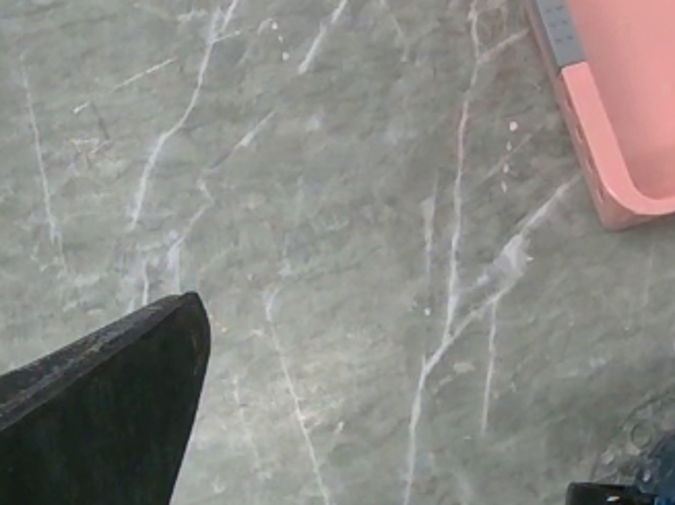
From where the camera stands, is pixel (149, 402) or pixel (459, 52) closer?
pixel (149, 402)
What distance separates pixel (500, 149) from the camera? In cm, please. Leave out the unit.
40.8
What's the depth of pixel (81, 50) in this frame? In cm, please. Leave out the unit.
43.3
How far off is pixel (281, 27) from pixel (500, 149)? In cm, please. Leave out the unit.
11.8
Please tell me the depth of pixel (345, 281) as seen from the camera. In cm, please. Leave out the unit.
40.5
